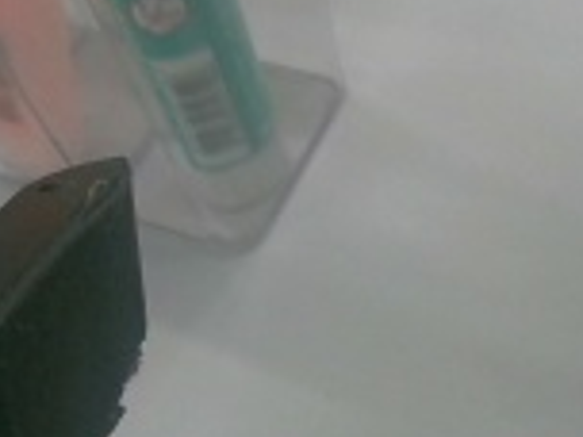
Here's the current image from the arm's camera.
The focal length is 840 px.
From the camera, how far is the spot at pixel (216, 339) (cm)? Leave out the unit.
18.6

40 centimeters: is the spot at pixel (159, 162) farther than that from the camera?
Nope

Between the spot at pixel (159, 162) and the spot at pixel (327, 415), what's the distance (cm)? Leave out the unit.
6.3

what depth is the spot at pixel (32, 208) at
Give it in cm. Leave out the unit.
9.0

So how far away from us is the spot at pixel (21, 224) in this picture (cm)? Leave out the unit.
8.7

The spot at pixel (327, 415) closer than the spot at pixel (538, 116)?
Yep

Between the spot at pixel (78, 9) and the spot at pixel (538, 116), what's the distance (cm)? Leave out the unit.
11.6

